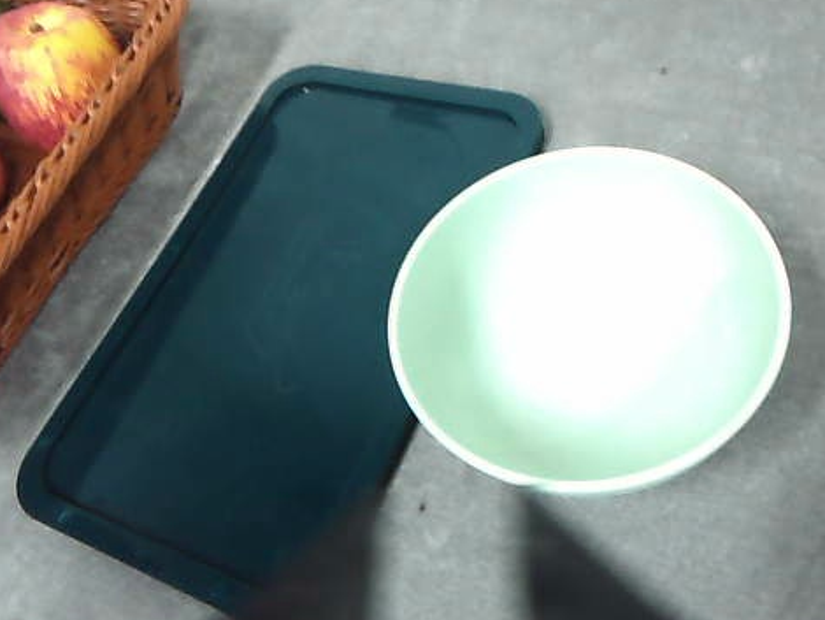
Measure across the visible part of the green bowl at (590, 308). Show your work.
True span ≈ 13.6 cm
Edge pixels: (388, 319), (790, 319)
Apparent span = 790 − 388 = 402 px
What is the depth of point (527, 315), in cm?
34.5
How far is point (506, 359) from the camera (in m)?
0.337
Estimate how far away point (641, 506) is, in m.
0.293
